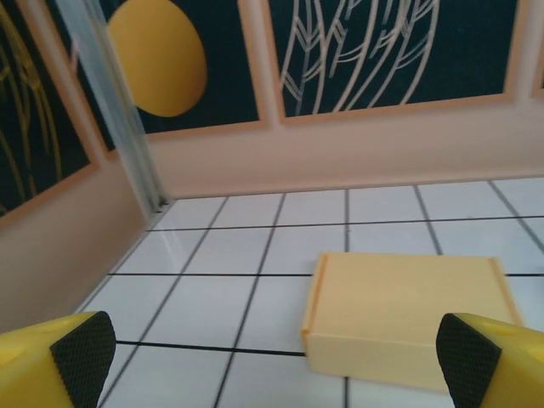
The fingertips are 17.7 cm off the work surface.
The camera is 25.2 cm above the work surface.
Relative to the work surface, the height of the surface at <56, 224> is 6.6 cm.
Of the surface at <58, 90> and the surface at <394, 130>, the surface at <394, 130> is lower.
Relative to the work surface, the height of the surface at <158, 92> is 17.9 cm.
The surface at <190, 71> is 20.3 cm above the work surface.
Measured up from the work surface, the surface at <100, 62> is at 24.0 cm.
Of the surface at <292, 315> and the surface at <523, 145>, the surface at <292, 315> is lower.
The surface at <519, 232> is 0.0 cm above the work surface.
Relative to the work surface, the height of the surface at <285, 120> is 10.8 cm.
